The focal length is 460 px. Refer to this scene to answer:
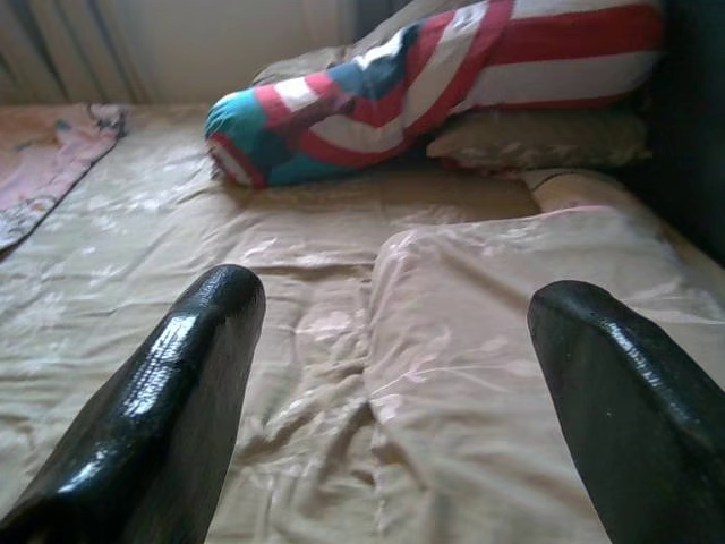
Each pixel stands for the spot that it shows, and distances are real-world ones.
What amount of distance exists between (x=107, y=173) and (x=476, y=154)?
0.791 meters

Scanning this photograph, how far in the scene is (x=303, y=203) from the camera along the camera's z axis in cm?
88.9

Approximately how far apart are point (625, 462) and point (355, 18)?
1.308m

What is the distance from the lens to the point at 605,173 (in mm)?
897

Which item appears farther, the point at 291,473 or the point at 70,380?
the point at 70,380

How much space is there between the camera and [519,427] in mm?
375

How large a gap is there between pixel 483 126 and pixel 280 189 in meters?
0.409

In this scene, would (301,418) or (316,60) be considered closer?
(301,418)

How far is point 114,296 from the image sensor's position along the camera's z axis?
2.293 ft

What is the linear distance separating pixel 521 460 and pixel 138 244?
0.718 m

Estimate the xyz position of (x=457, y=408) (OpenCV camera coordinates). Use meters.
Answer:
(0.075, 0.118, 0.397)

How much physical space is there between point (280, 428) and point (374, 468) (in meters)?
0.115

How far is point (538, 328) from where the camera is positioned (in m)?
0.100

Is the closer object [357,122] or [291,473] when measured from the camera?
[291,473]

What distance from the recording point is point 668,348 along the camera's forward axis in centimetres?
6.9

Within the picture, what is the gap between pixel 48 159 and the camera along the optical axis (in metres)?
1.038

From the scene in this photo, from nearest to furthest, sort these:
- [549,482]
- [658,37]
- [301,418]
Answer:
[549,482] → [301,418] → [658,37]

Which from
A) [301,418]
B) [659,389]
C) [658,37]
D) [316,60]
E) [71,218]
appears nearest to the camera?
[659,389]

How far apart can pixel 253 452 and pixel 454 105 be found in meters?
0.656

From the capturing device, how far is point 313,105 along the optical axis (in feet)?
2.847

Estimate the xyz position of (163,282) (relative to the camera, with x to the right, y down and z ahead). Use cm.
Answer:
(-32.2, 1.7, 72.1)

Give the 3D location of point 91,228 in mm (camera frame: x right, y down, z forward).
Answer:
(-514, -80, 848)

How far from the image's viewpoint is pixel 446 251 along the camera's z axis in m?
0.575
